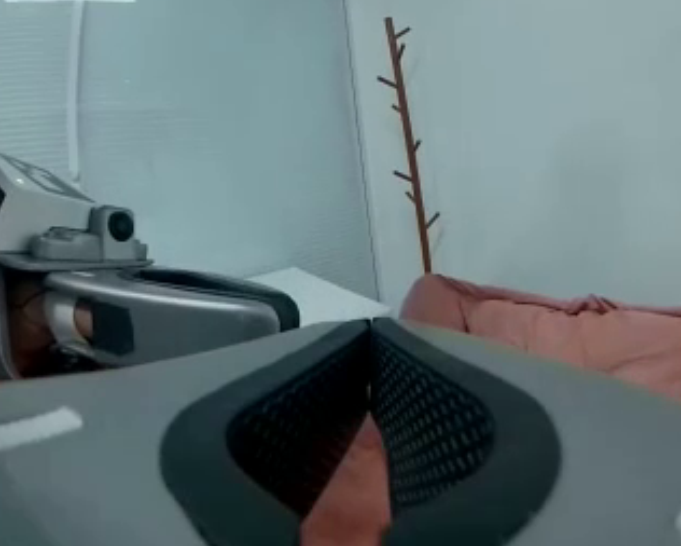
farther from camera: the sofa seen at column 638, row 342 or the surface at column 141, row 78? Use a full sentence.
Between the sofa seen at column 638, row 342 and the surface at column 141, row 78, the more distant from the lens is the surface at column 141, row 78.
What's nearer the camera in this picture, the surface at column 421, row 50 or the surface at column 156, row 307? Use a full sentence.
The surface at column 421, row 50 and the surface at column 156, row 307 differ in depth, and the closer of them is the surface at column 156, row 307.
depth from camera for the surface at column 468, row 16
Use a full sentence.
Looking through the camera, the surface at column 468, row 16 is about 89.9 cm away.
